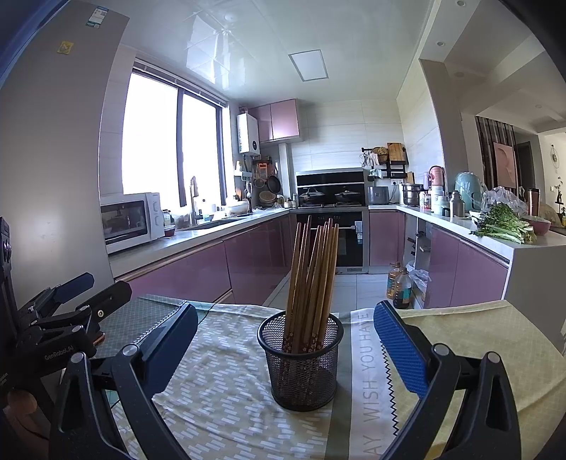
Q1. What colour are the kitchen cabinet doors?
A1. Purple

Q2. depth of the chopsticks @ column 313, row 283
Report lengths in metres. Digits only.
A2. 0.245

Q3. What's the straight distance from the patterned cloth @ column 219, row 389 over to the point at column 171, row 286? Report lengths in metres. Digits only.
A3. 0.691

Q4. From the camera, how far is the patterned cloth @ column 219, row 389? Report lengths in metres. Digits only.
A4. 0.227

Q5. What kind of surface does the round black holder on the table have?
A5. It has a mesh surface full of small holes.

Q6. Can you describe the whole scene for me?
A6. A black mesh holder full of long thin brown sticks stands on a cloth-covered table, with dark gripper fingers on either side. Behind it is a bright kitchen with a large window, a microwave, a stove and counters along the sides. Leafy greens and various containers sit on the counter to the right.

